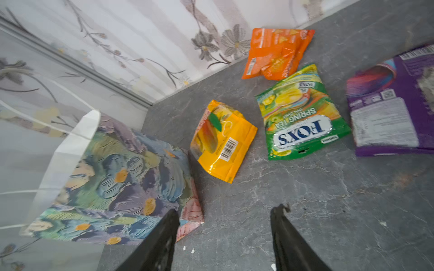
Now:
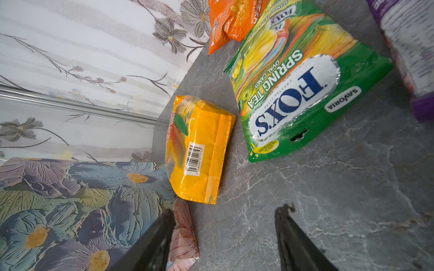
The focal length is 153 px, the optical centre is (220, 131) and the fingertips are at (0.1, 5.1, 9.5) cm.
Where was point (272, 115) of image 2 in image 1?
[291, 136]
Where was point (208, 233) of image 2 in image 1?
[216, 204]
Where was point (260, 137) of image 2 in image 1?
[280, 146]
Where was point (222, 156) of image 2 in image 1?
[245, 152]
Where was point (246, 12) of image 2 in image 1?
[280, 66]
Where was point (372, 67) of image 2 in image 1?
[344, 129]
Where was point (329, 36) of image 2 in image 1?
[329, 108]
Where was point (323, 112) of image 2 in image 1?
[319, 142]
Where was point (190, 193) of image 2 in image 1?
[217, 172]
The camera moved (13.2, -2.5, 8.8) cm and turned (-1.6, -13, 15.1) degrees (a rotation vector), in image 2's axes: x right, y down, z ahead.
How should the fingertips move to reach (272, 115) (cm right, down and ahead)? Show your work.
Match in image 1: (291, 136)
Lens distortion: small
With the camera's turn undone = (291, 136) rotated by (1.6, 13, -15.1) degrees = (337, 106)
Parallax in x = 337 - 272 = 65 px
Pixels from centre = 337 - 220 = 117 px
Depth = (focal length · move right - pixels from centre · move ahead) / parallax = (153 · 13.2 - 117 · 8.8) / 65 = (2019.6 - 1029.6) / 65 = 990 / 65 = 15.2 cm
Right of the camera = (x - centre x) · depth / focal length = (272 - 220) · 15.2 / 153 = 5.2 cm
Down from the camera = (y - centre y) · depth / focal length = (115 - 131) · 15.2 / 153 = -1.6 cm
From the fingertips = (right, down, depth) - fingertips = (5.2, -1.6, 15.2) - (0.1, 5.1, 9.5) = (5.1, -6.7, 5.7) cm
Between the fingers? no
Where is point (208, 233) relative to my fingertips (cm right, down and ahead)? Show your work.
Match in image 1: (216, 204)
Lens distortion: small
With the camera's turn undone = (216, 204) rotated by (1.6, 13, -15.1) degrees = (270, 195)
Parallax in x = 270 - 208 = 62 px
Pixels from centre = 270 - 220 = 50 px
Depth = (focal length · move right - pixels from centre · move ahead) / parallax = (153 · 13.2 - 50 · 8.8) / 62 = (2019.6 - 440) / 62 = 1579.6 / 62 = 25.5 cm
Right of the camera ≈ -2.1 cm
Down from the camera ≈ 15.9 cm
From the fingertips = (right, down, depth) - fingertips = (-2.1, 15.9, 25.5) - (0.1, 5.1, 9.5) = (-2.2, 10.8, 16.0) cm
Between the fingers? no
